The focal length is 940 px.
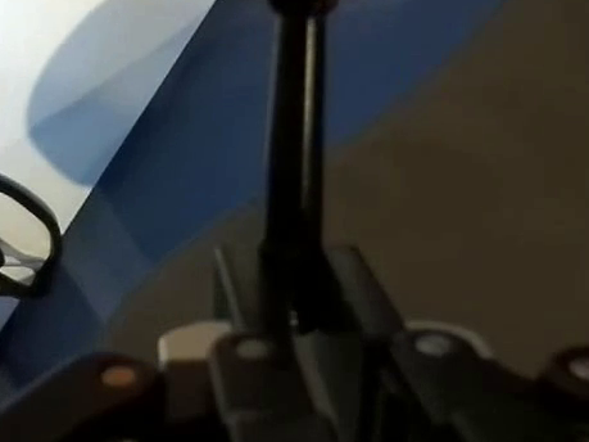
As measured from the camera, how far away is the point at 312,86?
0.513 ft

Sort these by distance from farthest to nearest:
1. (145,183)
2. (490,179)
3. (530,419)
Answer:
(145,183) → (490,179) → (530,419)

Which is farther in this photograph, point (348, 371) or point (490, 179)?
point (490, 179)

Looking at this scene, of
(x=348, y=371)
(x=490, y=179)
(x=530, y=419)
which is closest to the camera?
(x=530, y=419)

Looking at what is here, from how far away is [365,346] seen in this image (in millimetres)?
139

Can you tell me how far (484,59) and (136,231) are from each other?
24.3 centimetres

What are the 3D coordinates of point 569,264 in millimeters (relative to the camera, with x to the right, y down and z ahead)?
(100, 16, 379)

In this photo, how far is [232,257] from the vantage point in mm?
161

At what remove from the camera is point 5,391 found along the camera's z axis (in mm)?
660

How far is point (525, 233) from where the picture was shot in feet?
1.277

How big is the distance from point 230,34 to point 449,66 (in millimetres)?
144

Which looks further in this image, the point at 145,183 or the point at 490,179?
the point at 145,183

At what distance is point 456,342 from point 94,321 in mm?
482

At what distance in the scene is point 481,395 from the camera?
117mm

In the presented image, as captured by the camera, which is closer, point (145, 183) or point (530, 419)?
point (530, 419)

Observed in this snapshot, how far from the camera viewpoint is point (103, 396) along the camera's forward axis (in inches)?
4.43

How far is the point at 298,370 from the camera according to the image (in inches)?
4.91

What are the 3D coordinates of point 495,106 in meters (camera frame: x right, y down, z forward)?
(0.078, -0.046, 0.399)

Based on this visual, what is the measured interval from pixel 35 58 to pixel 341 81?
150mm

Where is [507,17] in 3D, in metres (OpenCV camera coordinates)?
(0.083, -0.081, 0.397)

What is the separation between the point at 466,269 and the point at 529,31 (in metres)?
0.097

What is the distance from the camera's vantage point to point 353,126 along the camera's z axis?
0.443 metres
